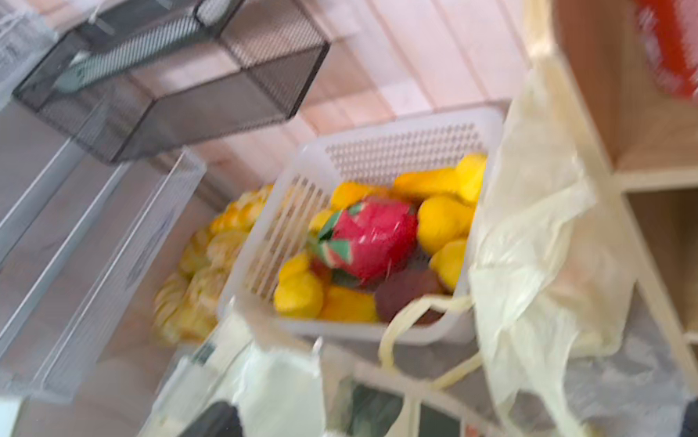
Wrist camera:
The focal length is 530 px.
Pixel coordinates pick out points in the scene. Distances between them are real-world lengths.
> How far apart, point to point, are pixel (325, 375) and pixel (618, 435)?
10.7 inches
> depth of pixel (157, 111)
29.6 inches
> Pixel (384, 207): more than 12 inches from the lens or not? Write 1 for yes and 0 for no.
1
